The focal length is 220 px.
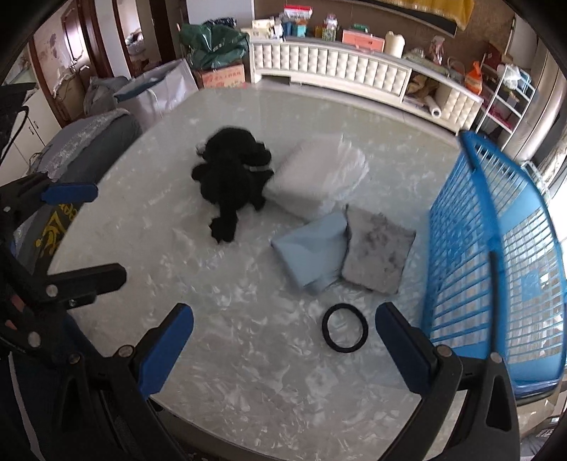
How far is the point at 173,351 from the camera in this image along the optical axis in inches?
3.02

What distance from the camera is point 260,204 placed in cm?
24.3

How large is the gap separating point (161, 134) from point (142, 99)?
0.725m

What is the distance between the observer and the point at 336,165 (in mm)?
219

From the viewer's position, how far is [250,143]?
0.810 feet

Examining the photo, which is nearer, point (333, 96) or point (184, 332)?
point (184, 332)

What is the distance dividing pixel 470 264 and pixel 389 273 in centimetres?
9.2

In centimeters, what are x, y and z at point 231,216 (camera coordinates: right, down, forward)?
(-5.6, -2.7, 22.1)

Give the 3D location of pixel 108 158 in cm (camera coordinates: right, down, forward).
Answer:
(-51.8, -24.4, 44.2)

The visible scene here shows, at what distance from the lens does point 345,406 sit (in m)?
0.148

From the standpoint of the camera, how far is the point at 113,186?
27.5 centimetres

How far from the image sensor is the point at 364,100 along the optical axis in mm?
1217

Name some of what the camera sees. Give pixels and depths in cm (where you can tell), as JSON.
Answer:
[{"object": "pale tabletop", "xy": [247, 390], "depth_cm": 15.6}, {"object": "light blue cloth", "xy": [312, 251], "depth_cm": 20.9}, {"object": "blue slatted basket", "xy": [496, 248]}, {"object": "black ring", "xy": [344, 328]}, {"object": "black plush toy", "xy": [231, 181], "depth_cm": 21.8}, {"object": "white cushion", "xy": [319, 177], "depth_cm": 21.1}]

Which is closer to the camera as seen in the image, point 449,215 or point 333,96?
point 449,215

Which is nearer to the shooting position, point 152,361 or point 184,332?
point 152,361

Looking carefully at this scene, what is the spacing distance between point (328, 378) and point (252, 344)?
75 millimetres

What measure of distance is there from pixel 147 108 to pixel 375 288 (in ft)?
3.827

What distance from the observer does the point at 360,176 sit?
0.762 ft
